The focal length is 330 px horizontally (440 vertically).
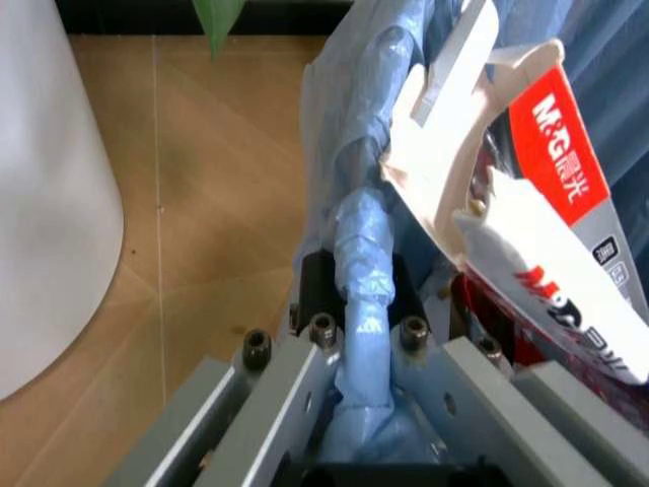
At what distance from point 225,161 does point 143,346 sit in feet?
0.855

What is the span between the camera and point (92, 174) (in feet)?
1.230

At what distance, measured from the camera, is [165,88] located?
23.80 inches

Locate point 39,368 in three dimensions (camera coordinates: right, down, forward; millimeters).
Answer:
(-328, 107, 375)

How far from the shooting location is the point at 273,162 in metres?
0.587

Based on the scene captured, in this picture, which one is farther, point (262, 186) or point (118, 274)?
point (262, 186)

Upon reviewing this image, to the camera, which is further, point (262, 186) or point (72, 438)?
point (262, 186)

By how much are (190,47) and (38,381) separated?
511 millimetres

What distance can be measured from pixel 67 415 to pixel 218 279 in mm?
208

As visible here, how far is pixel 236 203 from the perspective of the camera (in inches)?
21.13

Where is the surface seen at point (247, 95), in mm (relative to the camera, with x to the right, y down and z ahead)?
(-145, -220, 640)

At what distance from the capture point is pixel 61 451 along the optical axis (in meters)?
0.360

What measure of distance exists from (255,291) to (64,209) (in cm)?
23.8

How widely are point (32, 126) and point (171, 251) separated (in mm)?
230

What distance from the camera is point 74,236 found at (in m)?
0.350

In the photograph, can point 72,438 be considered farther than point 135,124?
No

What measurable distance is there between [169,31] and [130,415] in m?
0.550

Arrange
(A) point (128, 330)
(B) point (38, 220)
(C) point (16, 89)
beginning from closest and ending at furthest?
(C) point (16, 89), (B) point (38, 220), (A) point (128, 330)

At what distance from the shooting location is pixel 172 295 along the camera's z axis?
0.454 metres

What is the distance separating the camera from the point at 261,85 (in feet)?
2.164

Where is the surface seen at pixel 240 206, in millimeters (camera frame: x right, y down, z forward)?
(-133, -48, 536)

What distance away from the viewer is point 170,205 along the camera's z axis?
51.0 cm

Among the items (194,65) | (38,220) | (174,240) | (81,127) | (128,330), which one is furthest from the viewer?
(194,65)
